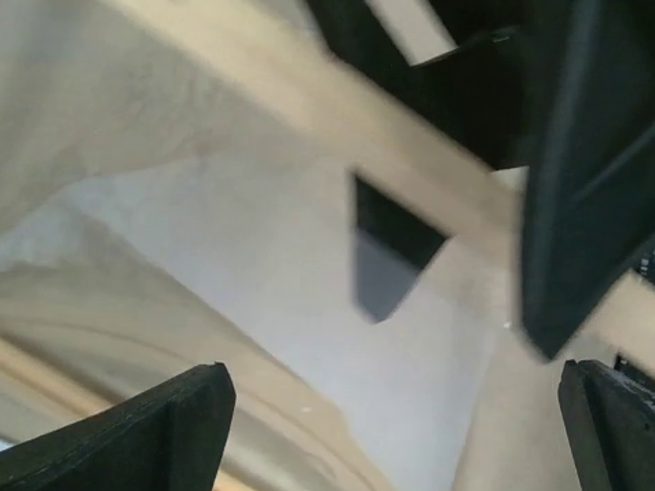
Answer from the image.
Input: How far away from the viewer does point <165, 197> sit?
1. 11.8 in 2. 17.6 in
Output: 2
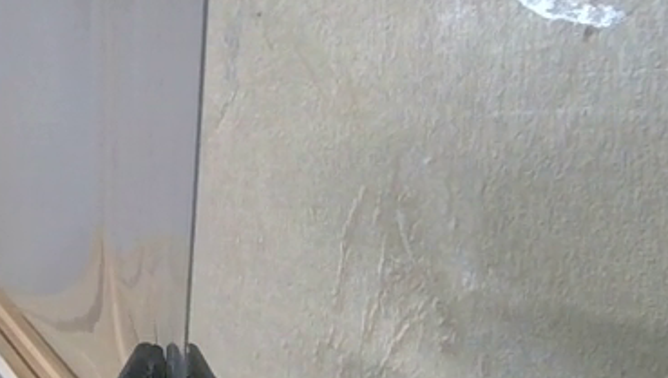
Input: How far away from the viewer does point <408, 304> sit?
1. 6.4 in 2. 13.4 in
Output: 1
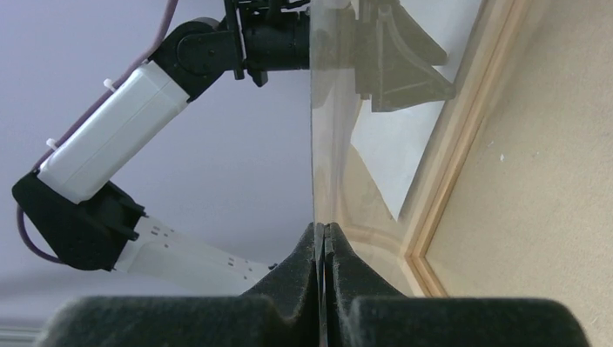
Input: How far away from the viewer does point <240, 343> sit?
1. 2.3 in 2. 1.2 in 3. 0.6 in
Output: 2
